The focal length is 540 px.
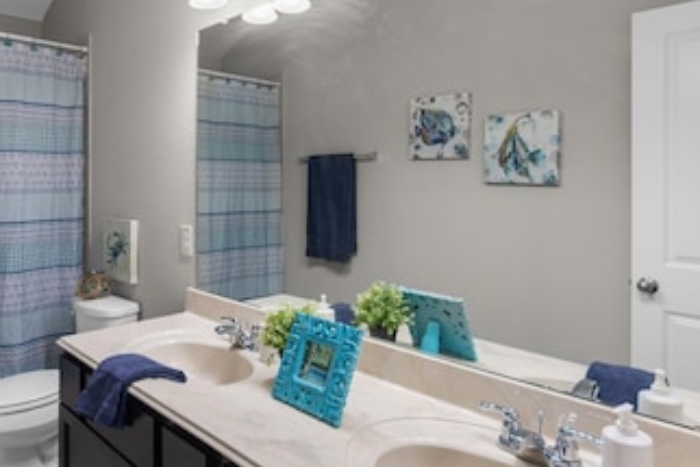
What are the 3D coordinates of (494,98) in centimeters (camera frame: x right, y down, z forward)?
(31, -31, 129)

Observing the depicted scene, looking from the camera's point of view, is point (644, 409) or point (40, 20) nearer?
point (644, 409)

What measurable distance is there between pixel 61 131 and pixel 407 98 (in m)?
2.05

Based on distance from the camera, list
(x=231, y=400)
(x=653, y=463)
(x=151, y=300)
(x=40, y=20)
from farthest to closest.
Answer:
(x=40, y=20), (x=151, y=300), (x=231, y=400), (x=653, y=463)

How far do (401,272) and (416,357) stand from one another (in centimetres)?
22

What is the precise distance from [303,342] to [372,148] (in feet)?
1.83

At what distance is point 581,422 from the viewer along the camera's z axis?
119cm

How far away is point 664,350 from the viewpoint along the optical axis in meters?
1.16

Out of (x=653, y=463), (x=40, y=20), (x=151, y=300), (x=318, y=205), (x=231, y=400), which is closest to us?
(x=653, y=463)

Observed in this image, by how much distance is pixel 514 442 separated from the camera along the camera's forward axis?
114cm

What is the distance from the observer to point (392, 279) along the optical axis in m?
1.53

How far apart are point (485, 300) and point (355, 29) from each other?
82cm

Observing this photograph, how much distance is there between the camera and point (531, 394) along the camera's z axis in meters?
1.25

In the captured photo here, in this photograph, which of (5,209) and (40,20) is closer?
(5,209)

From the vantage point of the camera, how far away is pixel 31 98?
2461 mm

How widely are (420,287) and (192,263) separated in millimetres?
1040

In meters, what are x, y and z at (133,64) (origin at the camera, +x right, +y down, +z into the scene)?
(-1.02, -0.79, 2.32)

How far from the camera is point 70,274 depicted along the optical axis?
2708mm

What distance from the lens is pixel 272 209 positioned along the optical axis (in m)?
1.80

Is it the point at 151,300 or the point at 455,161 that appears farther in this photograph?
the point at 151,300

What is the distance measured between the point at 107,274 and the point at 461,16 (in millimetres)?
2081

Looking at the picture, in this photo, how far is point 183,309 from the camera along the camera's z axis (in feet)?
7.16

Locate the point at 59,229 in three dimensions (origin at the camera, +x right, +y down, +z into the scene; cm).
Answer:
(-154, -2, 264)
